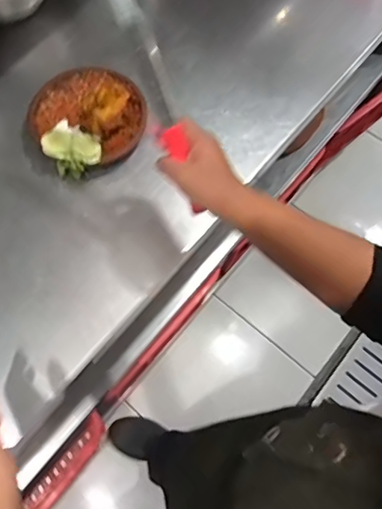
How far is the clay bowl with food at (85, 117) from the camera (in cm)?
69.3
